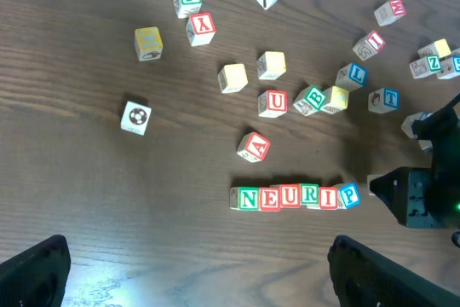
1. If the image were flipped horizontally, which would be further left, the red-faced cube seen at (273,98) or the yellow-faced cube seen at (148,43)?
the red-faced cube
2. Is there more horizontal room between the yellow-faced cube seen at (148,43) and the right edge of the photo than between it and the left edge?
yes
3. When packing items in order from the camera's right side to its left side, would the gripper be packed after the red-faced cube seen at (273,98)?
yes
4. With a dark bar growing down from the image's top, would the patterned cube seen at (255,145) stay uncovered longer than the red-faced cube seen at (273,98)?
yes
